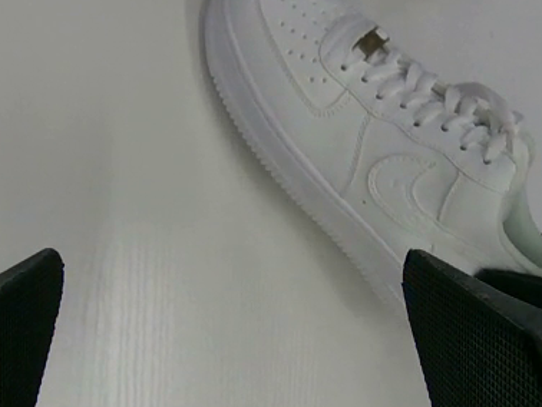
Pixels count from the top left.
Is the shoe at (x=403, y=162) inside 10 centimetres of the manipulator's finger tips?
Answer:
no
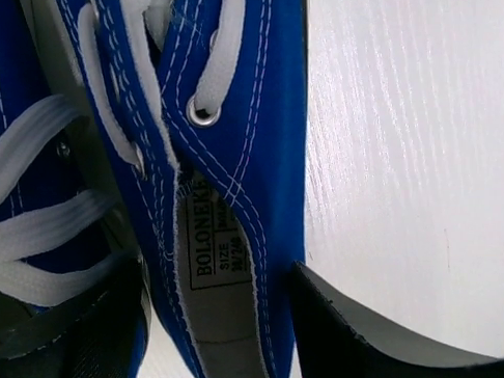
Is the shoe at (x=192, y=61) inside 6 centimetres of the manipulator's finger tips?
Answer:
no
